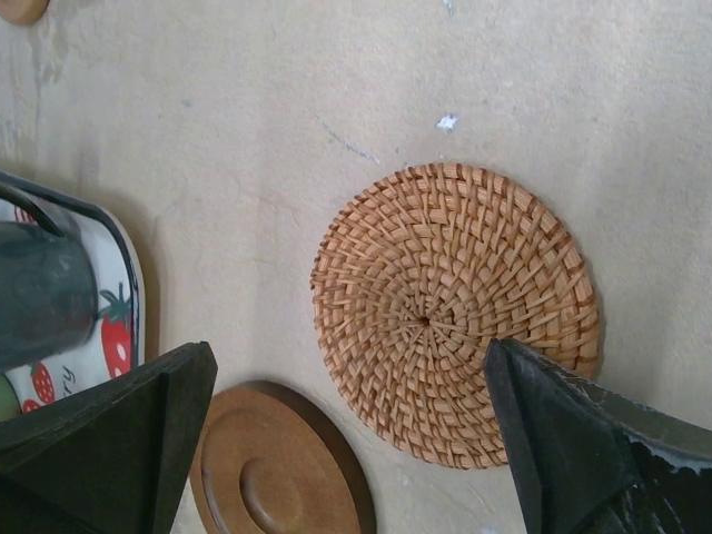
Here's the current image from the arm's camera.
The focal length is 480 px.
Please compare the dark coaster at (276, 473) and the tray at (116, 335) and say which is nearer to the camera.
The dark coaster is nearer.
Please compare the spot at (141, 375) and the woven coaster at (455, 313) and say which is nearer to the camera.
The spot at (141, 375) is nearer.
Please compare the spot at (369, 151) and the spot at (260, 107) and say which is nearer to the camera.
The spot at (369, 151) is nearer.
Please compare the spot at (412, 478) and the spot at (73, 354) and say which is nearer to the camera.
The spot at (412, 478) is nearer.
